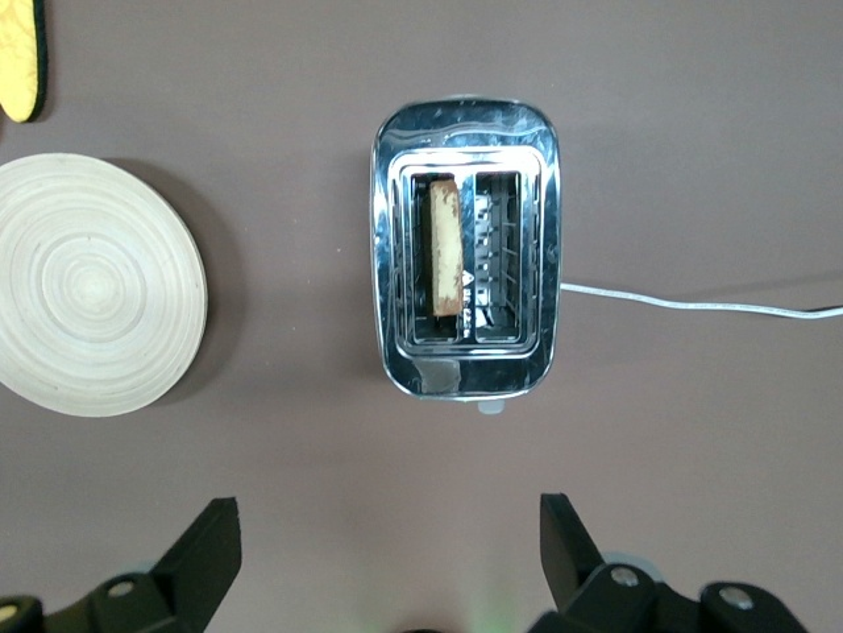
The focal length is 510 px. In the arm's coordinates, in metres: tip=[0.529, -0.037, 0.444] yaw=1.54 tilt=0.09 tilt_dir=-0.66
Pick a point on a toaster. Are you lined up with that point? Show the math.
Toaster: at (465, 247)
Where the gripper would land: (426, 325)
Offset right in the picture ≈ 0.033 m
Offset up in the picture ≈ 0.068 m
Picture right, in the arm's axes = (cos(yaw), sin(yaw)) = (cos(1.54), sin(1.54)) = (0.031, 1.000)
Picture up, in the arm's axes = (-sin(yaw), cos(yaw)) = (-1.000, 0.031)
Move = offset right × picture right + offset up × picture up = 0.033 × (0.031, 1.000) + 0.068 × (-1.000, 0.031) = (-0.067, 0.035) m
New position = tip + move = (0.529, -0.037) + (-0.067, 0.035) = (0.462, -0.002) m
Length of the move = √((-0.067)² + 0.035²) = 0.076 m
Lined up (within 0.02 m)? 0.076 ≥ 0.02, so no
